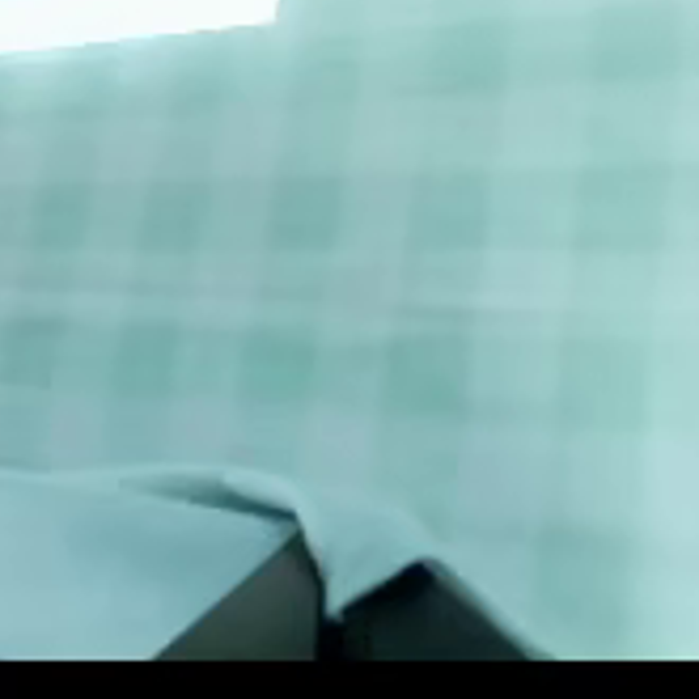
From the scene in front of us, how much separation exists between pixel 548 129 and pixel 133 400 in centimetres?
25.0

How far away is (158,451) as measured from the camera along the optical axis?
49.7 centimetres

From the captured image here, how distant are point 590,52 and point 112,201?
267 mm

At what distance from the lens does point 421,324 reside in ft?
1.497

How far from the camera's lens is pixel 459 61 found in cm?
48.4

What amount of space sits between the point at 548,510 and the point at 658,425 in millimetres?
57

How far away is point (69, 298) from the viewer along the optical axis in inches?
21.32

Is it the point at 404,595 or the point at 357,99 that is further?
the point at 357,99

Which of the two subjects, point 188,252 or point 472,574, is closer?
point 472,574

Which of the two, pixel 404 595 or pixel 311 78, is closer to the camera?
pixel 404 595

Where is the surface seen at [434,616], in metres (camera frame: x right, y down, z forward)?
(0.013, 0.040, 0.144)

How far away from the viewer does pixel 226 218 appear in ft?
1.686

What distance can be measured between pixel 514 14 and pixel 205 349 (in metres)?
0.226

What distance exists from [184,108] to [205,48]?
0.036 meters

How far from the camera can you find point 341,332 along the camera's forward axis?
0.472m

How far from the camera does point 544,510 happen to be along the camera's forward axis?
412 mm

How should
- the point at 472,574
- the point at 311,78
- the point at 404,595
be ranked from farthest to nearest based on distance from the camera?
the point at 311,78 → the point at 472,574 → the point at 404,595

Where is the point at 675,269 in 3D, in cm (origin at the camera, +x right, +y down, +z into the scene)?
(13.9, -3.4, 41.7)

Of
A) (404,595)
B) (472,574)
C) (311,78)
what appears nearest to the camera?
(404,595)

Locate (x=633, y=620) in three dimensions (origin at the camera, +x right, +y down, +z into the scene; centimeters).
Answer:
(11.2, 10.8, 38.7)

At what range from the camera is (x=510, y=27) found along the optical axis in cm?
47.7

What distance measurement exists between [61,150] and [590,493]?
36.3 cm

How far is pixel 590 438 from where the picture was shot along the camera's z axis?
41.3 cm
